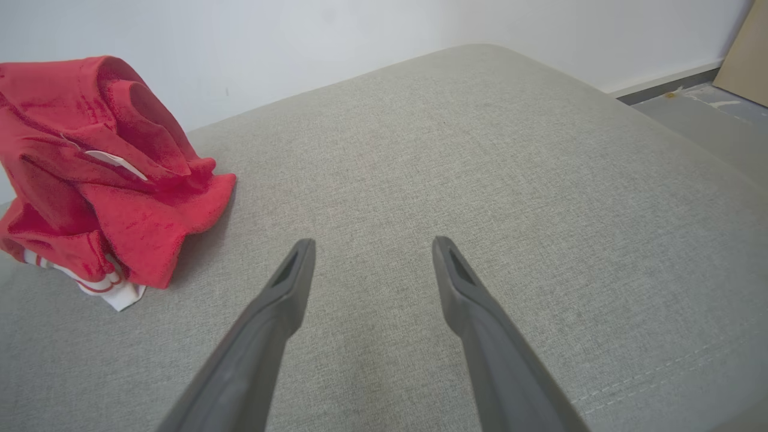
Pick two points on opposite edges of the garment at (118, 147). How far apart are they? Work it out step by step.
Actual size ≈ 18.4 cm
Edge pixels: (118, 58), (118, 309)
Size in pixels = 309 - 58 = 251 px
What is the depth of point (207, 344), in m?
0.191
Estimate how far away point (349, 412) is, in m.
0.160
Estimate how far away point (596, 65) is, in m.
0.693
